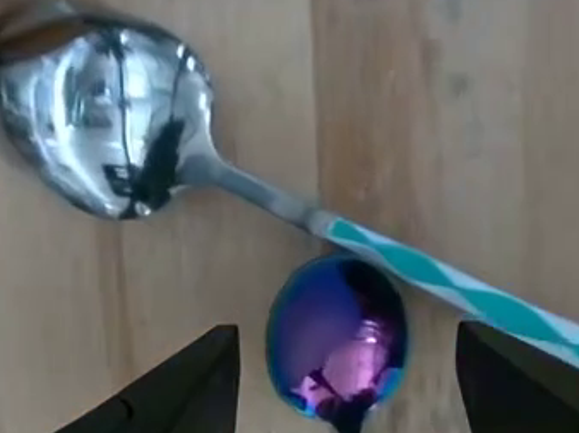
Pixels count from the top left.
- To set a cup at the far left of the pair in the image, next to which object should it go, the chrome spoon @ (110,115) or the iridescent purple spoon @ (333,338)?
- The chrome spoon
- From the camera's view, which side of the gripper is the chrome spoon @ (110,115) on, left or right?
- Left
